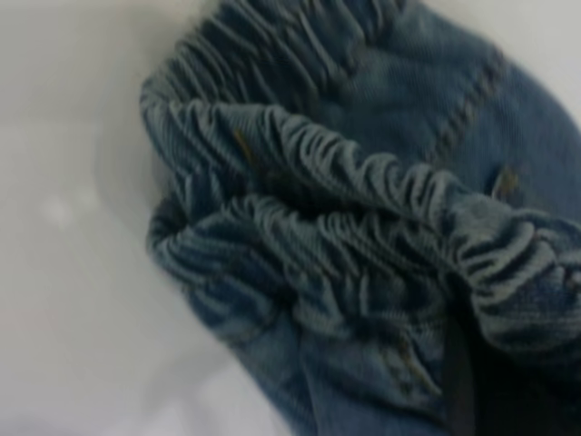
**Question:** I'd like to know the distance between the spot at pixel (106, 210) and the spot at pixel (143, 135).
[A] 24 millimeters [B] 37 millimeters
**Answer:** A

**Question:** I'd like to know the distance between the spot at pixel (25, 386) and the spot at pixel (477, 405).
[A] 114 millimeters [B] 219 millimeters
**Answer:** A

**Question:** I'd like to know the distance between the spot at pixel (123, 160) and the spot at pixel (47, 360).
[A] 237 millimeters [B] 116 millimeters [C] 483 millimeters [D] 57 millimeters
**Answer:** D

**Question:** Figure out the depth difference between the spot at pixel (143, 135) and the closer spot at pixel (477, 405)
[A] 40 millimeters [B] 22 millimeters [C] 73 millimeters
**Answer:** C

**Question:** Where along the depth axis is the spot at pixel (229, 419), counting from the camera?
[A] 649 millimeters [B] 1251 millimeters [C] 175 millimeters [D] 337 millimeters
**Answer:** C

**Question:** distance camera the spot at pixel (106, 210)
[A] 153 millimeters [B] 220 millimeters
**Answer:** A

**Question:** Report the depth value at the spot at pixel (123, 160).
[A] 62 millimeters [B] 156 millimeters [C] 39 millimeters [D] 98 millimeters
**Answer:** B

